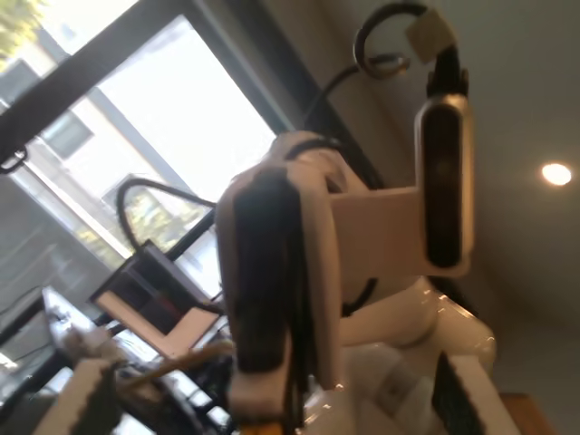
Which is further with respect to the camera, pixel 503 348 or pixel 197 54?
pixel 503 348

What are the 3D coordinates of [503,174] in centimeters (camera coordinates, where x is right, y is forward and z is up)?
(93.3, 244.5, 20.7)

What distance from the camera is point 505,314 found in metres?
3.37

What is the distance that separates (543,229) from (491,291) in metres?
0.85

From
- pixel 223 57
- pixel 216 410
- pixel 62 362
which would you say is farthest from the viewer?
pixel 223 57

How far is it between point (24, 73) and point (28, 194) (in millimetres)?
561

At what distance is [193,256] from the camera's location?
237.8 centimetres

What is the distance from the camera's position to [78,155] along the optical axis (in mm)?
2590

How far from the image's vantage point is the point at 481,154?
2.44 m

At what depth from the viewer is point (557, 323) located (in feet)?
10.59

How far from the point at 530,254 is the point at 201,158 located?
1722mm

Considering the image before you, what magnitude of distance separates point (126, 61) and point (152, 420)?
1406 mm

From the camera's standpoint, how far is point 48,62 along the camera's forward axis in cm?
259.5

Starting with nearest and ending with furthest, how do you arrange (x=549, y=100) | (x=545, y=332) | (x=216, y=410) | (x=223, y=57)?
(x=549, y=100)
(x=216, y=410)
(x=223, y=57)
(x=545, y=332)

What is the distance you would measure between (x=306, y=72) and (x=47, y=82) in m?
1.02

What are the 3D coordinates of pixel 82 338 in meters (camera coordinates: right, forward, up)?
(-0.619, 1.657, -0.347)

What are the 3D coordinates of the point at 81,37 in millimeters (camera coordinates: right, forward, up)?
(-892, 2369, 781)

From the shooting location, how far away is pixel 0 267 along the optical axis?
2639 millimetres

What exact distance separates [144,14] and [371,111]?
41.43 inches

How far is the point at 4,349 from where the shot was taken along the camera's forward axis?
1.85 m

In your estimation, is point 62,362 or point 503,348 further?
point 503,348

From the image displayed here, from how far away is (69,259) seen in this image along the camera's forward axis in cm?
270.8

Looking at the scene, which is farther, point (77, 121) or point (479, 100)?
point (77, 121)
